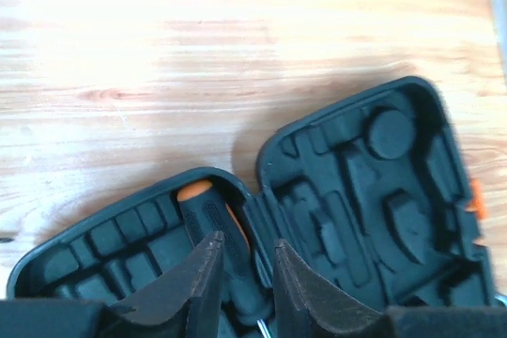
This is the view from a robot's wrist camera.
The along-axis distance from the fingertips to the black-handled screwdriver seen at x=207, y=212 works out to 48mm.
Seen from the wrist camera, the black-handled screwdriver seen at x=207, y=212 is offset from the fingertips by 25mm left.
